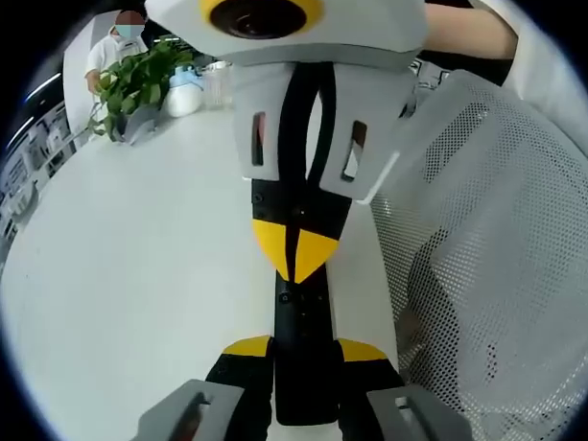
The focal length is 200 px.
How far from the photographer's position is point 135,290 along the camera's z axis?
135 mm

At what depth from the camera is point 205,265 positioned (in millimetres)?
161

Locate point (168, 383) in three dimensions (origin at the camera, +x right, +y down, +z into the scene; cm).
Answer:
(-9.4, 11.3, 8.7)

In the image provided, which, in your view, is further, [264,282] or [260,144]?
[264,282]

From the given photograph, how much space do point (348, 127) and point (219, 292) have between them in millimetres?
143

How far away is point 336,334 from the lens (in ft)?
0.405

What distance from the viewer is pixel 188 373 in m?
0.097

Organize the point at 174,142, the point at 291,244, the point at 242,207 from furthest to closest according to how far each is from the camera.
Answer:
the point at 174,142 > the point at 242,207 > the point at 291,244

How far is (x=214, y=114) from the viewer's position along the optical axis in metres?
0.451

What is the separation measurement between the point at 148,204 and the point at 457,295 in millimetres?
347

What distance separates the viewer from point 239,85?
0.078m

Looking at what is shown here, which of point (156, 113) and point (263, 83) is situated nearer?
point (263, 83)

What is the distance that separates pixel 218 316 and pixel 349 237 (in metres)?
0.135

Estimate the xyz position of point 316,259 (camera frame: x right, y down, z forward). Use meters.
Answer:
(0.012, 0.022, 0.111)

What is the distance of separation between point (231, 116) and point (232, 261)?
40.4cm

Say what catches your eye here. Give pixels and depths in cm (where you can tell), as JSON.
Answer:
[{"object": "white table", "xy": [132, 278]}, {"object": "person", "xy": [118, 39]}, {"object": "potted plant", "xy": [132, 82]}, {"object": "remote control", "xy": [302, 370], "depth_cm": 8.6}]

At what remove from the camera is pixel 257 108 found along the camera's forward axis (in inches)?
3.24

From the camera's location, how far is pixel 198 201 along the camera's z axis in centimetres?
21.6
